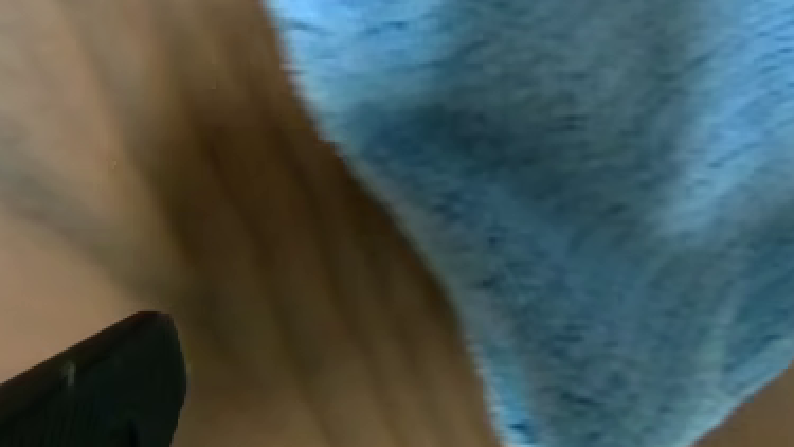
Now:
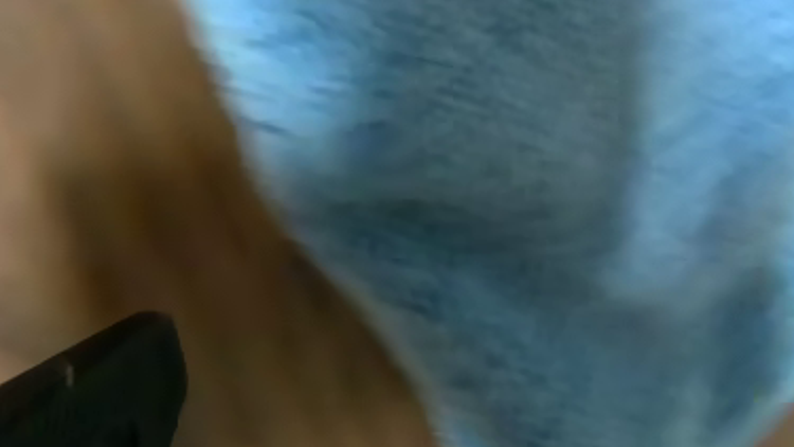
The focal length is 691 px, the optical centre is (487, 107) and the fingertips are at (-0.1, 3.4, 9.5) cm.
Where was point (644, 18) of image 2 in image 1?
out of view
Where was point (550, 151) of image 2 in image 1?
[575, 67]
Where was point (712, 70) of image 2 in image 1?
out of view
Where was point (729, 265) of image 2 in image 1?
[761, 197]
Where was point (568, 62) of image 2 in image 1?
out of view
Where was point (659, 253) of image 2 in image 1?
[688, 177]
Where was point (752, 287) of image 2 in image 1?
[785, 220]
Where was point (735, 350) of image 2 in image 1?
[766, 283]
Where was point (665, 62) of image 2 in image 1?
out of view
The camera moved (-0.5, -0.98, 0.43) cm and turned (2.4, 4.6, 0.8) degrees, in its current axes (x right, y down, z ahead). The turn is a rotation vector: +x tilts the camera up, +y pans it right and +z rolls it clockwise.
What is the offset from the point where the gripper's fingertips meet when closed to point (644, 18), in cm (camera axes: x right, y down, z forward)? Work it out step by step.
In image 1: out of view, so can't triangulate
Depth by eye ≈ 12.0 cm
Right of the camera = (x - centre x) * depth / focal length = (644 - 487) * 12.0 / 691 = 2.7 cm
Down from the camera = (y - centre y) * depth / focal length = (18 - 107) * 12.0 / 691 = -1.5 cm
Offset = (right, down, depth) - fingertips = (2.7, -1.5, 12.0) - (-0.1, 3.4, 9.5) = (2.8, -4.9, 2.5) cm
Would the fingertips close on that exact spot? no
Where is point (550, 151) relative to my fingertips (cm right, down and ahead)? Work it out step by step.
In image 1: (575, 67)
Lens distortion: small
Corrected for the turn = (575, 67) rotated by (-2.4, -4.6, -0.8) degrees = (519, 95)
Disparity in y = 95 - 151 = -56 px
Pixels from centre = 95 - 107 = -12 px
Depth = (focal length * move down - pixels from centre * move ahead) / disparity = (691 * (-0.98) - (-12) * 0.43) / (-56) = (-677.18 - (-5.16)) / (-56) = -672.02 / (-56) = 12.0 cm
Right of the camera = (x - centre x) * depth / focal length = (550 - 487) * 12.0 / 691 = 1.1 cm
Down from the camera = (y - centre y) * depth / focal length = (151 - 107) * 12.0 / 691 = 0.8 cm
Offset = (right, down, depth) - fingertips = (1.1, 0.8, 12.0) - (-0.1, 3.4, 9.5) = (1.2, -2.6, 2.5) cm
Would the fingertips close on that exact spot? no
